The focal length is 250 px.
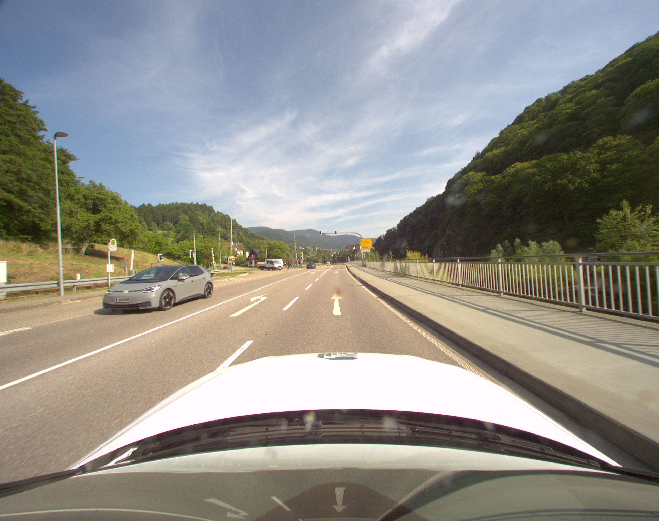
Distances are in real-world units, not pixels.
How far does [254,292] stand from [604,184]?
91.0 m

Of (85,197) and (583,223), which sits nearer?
(85,197)

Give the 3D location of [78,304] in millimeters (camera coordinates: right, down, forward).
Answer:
(-10701, 1887, 10344)

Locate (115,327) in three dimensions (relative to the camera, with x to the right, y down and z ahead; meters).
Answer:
(-5.50, 1.70, 6.20)

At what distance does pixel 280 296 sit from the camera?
36.9ft

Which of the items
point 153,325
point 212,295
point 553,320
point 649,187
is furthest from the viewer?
point 649,187

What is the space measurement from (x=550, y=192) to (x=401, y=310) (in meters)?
92.4

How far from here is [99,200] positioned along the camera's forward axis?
28.3 metres

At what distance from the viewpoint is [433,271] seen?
1252 centimetres

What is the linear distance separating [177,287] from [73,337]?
3.65 metres

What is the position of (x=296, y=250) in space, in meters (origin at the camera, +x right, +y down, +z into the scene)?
(-10.10, -2.18, 66.39)

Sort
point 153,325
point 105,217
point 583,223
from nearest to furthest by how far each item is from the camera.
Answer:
point 153,325 → point 105,217 → point 583,223

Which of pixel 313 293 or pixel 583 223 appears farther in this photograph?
pixel 583 223

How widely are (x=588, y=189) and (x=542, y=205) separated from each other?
461 inches

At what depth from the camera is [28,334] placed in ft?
18.9

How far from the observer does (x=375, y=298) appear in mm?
9901

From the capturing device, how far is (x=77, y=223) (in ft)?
87.4

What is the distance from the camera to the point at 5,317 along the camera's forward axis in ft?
26.3

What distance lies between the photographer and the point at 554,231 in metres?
75.1

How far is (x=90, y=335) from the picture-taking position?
5467 mm

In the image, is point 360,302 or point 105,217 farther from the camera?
point 105,217

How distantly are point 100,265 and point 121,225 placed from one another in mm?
6266

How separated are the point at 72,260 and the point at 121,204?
1128cm
